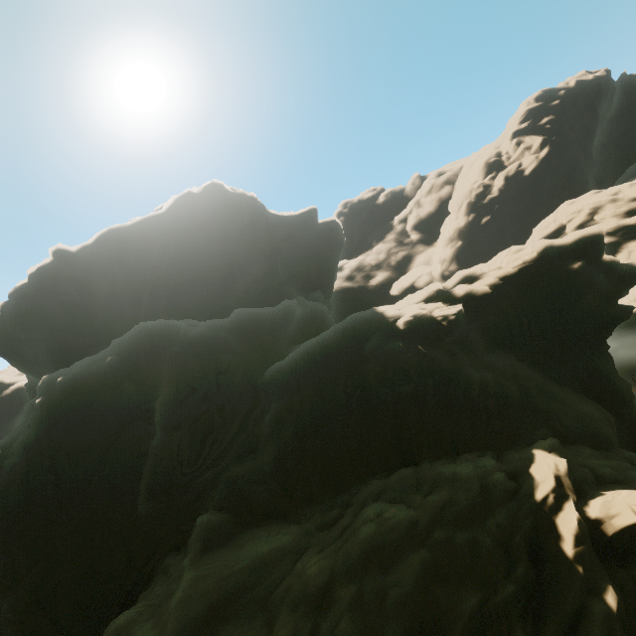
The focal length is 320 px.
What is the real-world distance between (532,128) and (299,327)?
64.6 meters

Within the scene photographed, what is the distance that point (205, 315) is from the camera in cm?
3769

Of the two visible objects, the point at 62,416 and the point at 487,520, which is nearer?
the point at 487,520

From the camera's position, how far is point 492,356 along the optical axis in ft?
67.9

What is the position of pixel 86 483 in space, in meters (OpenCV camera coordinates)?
(-13.23, 9.47, 18.20)

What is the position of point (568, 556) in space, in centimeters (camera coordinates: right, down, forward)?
(785, 747, 995)

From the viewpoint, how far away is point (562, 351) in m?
21.2

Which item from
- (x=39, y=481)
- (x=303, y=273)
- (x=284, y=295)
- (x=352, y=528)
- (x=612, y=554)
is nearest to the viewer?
(x=612, y=554)

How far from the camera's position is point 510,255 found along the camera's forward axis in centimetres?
2430

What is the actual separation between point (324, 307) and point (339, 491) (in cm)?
2177

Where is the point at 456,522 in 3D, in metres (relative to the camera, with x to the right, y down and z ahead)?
(5.30, 7.81, 12.16)

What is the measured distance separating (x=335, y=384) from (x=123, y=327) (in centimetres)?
3012

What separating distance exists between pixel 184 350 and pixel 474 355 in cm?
1899

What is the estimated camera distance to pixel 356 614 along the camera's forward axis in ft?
35.1

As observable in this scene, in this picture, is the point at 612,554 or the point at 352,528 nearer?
the point at 612,554

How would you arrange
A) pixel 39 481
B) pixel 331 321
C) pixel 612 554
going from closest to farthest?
pixel 612 554 → pixel 39 481 → pixel 331 321

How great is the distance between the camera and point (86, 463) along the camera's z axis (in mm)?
18172

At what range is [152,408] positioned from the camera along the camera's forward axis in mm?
20812

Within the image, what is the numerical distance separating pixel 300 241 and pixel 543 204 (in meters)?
46.1

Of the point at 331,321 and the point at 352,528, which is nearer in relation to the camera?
the point at 352,528

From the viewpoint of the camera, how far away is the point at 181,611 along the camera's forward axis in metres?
12.3

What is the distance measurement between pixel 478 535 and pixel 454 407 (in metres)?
6.88

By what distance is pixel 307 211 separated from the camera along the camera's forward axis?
5103cm
